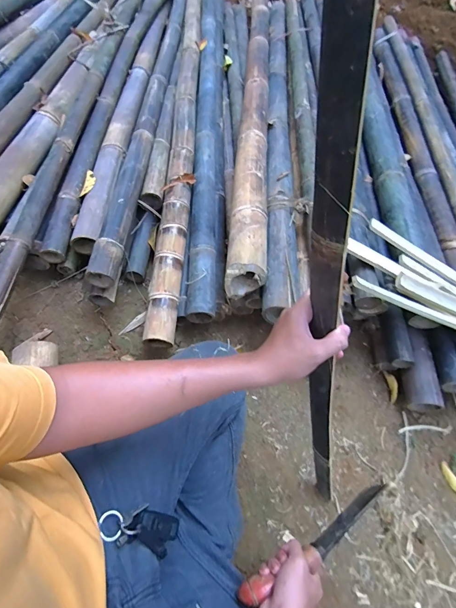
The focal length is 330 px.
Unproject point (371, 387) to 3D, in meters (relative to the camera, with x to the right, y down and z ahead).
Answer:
(0.377, 0.216, 0.964)

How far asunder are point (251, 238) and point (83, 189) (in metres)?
0.521

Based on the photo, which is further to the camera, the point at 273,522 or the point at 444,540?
the point at 444,540

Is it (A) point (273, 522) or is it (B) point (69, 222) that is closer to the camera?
(A) point (273, 522)

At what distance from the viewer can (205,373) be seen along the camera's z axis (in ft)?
1.341

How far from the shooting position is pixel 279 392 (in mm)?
888

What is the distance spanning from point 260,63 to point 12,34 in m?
1.159

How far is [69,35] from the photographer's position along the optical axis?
4.079 ft

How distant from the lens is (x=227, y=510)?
65.4cm

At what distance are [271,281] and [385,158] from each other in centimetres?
69.9

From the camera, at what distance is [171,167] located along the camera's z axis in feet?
3.363

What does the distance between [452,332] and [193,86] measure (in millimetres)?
1223

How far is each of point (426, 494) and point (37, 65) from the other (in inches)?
71.40

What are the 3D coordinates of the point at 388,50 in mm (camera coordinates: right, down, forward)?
(840, -1353, 1726)

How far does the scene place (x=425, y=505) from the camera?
0.867 meters

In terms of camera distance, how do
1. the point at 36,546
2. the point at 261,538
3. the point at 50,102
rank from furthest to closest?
1. the point at 50,102
2. the point at 261,538
3. the point at 36,546

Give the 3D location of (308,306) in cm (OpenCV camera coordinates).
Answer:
(9.7, -0.1, 42.7)

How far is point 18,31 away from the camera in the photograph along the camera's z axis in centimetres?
137.2

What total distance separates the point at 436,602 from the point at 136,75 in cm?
179.5

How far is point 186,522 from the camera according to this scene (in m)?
0.610

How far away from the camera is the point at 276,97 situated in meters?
1.304

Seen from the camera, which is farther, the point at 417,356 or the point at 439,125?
the point at 439,125

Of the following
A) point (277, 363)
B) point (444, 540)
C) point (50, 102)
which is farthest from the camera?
point (50, 102)
